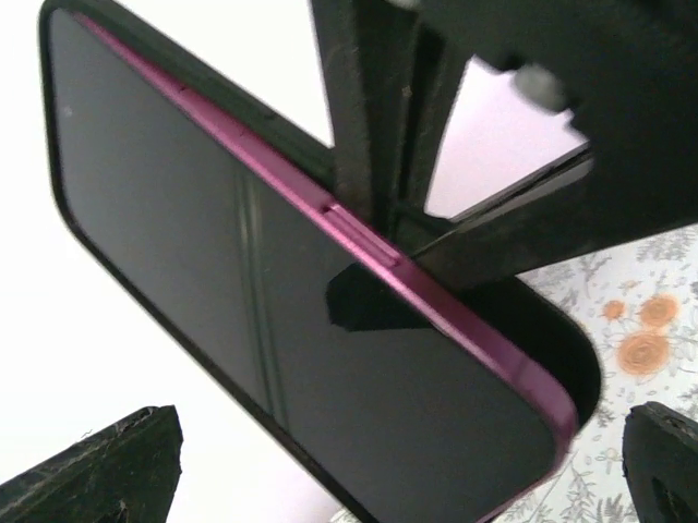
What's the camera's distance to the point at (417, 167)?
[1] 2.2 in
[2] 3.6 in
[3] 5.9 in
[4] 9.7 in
2
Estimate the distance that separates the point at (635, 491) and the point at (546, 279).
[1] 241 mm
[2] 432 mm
2
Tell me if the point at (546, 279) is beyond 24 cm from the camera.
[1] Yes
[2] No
1
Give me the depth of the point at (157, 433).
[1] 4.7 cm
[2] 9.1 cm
2
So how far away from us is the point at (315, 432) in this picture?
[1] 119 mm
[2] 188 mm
1
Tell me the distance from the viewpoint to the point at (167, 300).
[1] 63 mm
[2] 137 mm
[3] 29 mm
2
